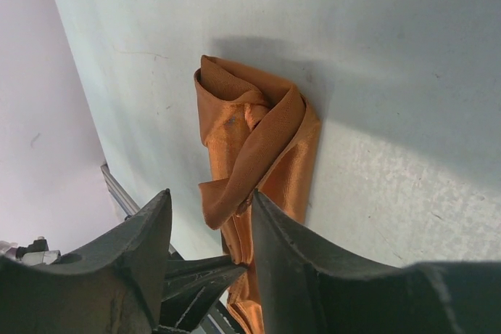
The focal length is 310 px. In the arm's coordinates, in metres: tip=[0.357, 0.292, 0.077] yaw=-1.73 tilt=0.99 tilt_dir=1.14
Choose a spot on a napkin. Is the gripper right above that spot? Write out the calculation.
Napkin: at (252, 141)
Spot straight below the gripper: (251, 176)
Gap right in the picture: about -0.007 m
Gap up in the picture: about 0.015 m
Picture right, in the arm's axes = (cos(yaw), sin(yaw)) = (cos(-1.73), sin(-1.73)) = (-0.159, -0.987)
Picture up, in the arm's axes = (-sin(yaw), cos(yaw)) = (0.987, -0.159)
Move = gap right * picture right + gap up * picture up = -0.007 * (-0.159, -0.987) + 0.015 * (0.987, -0.159) = (0.016, 0.005) m
Goal = tip + move = (0.357, 0.292) + (0.016, 0.005) = (0.373, 0.297) m
Distance to move = sqrt(0.016^2 + 0.005^2) = 0.017 m
Lined up (within 0.02 m)? 0.017 < 0.02, so yes
